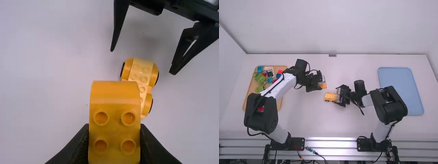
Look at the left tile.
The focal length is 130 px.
Of the yellow block located at column 114, row 131 and pixel column 159, row 96, which has the smaller depth?
The yellow block located at column 114, row 131.
At what distance from the camera does pixel column 24, row 27 appear (inches)?
11 in.
How far off is pixel column 134, row 84 from whoever took this picture (inches)?
4 in.
Need depth of pixel column 196, row 17 from the camera. I need it in inches.
6 in.
The yellow block located at column 114, row 131 from pixel column 24, row 27, distance (inches)?
12 in.
Depth estimate for pixel column 74, row 93, please. I need it in inches.
9 in.
From the camera, how far is pixel column 143, row 40 (inches)?
10 in.
